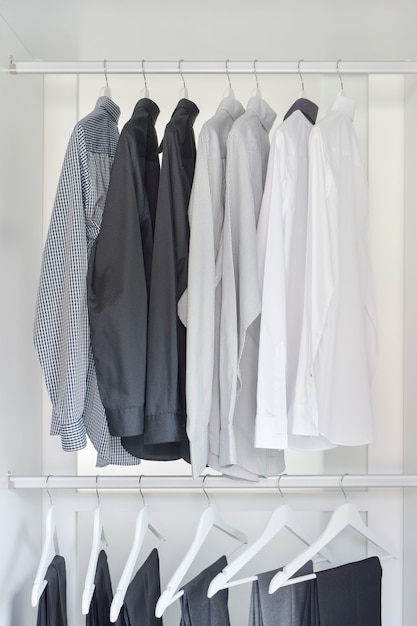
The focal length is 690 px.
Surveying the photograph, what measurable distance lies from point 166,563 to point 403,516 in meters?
0.73

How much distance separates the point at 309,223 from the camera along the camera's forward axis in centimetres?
151

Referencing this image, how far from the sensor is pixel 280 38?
6.93 feet

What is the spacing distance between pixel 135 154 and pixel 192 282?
1.07 ft

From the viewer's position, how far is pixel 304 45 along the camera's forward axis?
211cm

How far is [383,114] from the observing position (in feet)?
6.87

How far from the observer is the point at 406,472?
2033mm

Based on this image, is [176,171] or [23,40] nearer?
[176,171]

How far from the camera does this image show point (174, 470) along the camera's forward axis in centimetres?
215

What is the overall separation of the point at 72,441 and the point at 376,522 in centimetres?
103

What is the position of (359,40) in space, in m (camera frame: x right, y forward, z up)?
(0.46, 2.11, 0.84)

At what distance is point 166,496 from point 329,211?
1032 millimetres

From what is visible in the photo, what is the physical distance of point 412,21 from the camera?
6.91 ft

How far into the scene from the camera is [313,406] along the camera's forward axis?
1488mm

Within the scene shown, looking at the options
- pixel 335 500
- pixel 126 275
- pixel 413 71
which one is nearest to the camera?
pixel 126 275

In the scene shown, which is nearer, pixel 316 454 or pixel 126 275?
pixel 126 275

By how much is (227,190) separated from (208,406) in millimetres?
481

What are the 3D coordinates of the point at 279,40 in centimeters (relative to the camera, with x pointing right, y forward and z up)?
(22, 211, 84)

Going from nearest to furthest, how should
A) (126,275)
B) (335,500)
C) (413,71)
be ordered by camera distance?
1. (126,275)
2. (413,71)
3. (335,500)

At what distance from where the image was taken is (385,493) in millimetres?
2080

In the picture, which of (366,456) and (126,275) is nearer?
(126,275)

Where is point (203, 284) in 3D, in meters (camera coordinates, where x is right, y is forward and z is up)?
(-0.01, 1.49, 0.06)

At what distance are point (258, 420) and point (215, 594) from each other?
1.73ft
